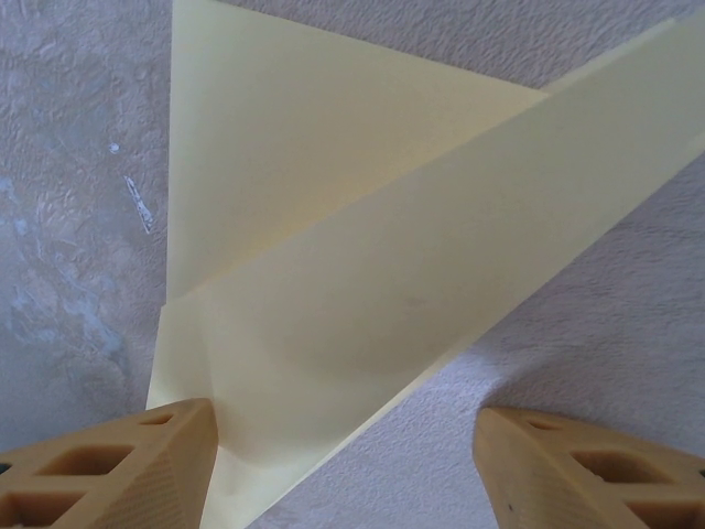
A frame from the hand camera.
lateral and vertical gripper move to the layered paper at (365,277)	0.2 cm right, 3.4 cm up
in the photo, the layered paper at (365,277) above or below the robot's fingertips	above
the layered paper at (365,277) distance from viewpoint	8.0 cm
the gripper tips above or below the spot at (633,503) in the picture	above
